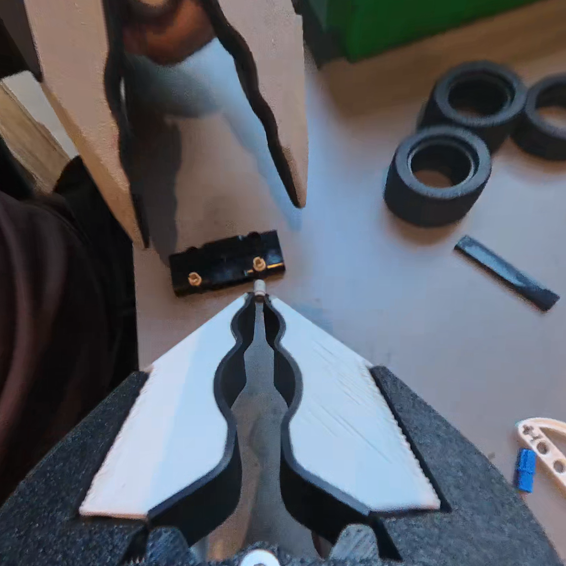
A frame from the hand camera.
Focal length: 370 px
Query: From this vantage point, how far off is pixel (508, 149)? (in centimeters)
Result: 21.1
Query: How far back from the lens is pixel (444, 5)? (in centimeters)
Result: 23.6
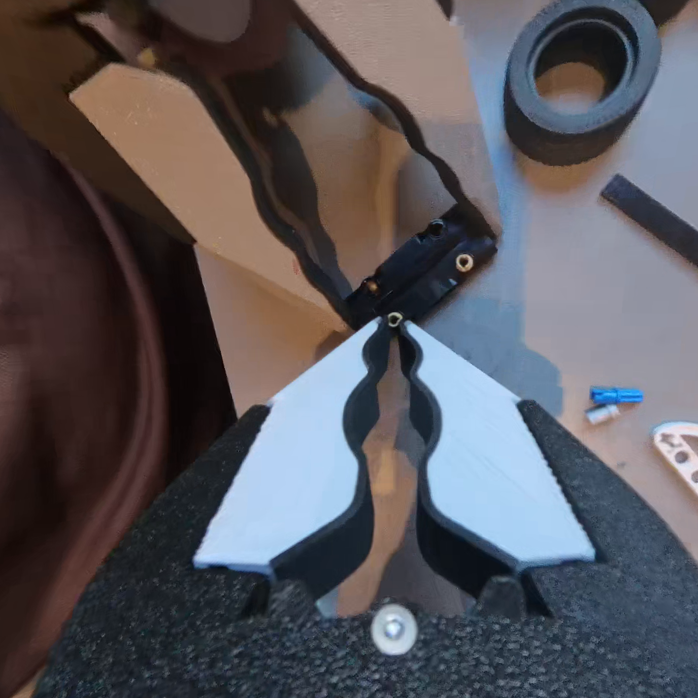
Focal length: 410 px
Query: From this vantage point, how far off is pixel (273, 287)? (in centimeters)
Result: 13.8
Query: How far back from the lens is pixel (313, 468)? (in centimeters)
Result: 8.0
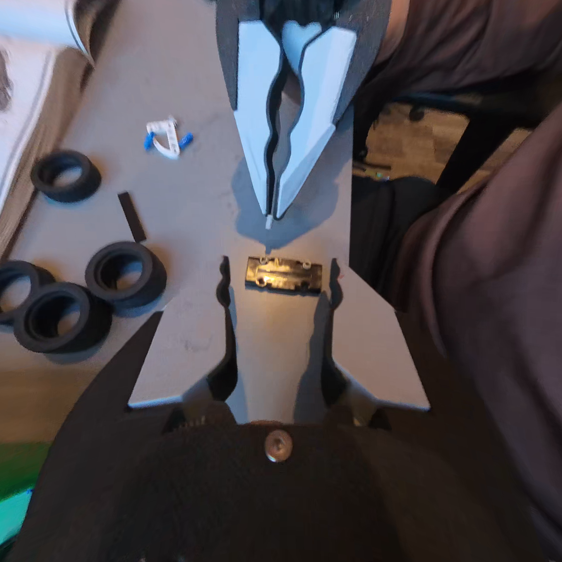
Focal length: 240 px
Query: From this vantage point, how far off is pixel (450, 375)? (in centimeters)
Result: 6.8
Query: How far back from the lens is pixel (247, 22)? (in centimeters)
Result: 12.8
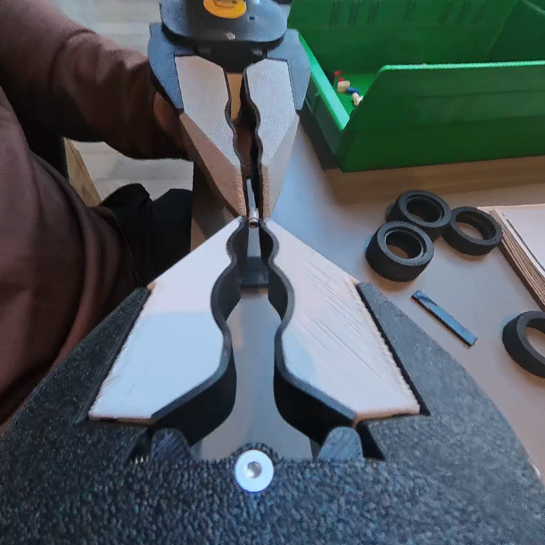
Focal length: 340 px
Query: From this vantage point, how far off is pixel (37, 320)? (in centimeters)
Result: 20.3
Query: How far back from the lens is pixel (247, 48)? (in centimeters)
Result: 18.7
